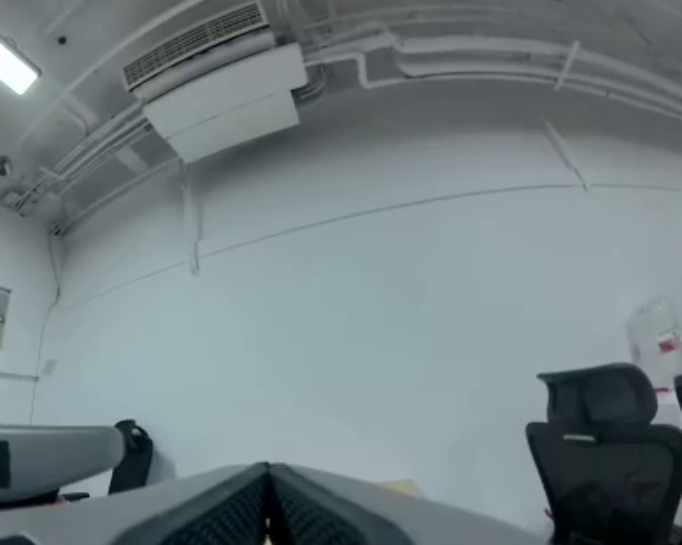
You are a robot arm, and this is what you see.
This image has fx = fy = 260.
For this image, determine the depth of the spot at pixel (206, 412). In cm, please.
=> 116
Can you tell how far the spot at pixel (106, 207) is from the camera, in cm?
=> 191
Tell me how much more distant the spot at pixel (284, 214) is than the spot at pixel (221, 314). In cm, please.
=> 24
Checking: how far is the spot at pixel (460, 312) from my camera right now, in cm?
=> 131
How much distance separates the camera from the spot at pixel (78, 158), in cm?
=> 143
